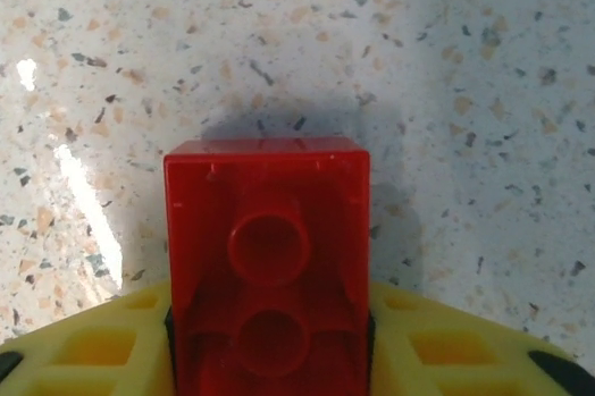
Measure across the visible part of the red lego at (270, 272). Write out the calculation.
Real size ≈ 3.2 cm
Opposite edges: (172, 272), (367, 272)
Apparent size = 367 − 172 = 195 px
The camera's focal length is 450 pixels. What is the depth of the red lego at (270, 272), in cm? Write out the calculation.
Depth = focal length × real size / apparent size = 450 × 3.2 / 195 = 7.4 cm
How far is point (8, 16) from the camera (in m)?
0.09
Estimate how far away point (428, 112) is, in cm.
8.9
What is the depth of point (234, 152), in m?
0.07
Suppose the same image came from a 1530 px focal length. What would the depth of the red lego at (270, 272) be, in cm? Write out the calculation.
Depth = focal length × real size / apparent size = 1530 × 3.2 / 195 = 25.1 cm
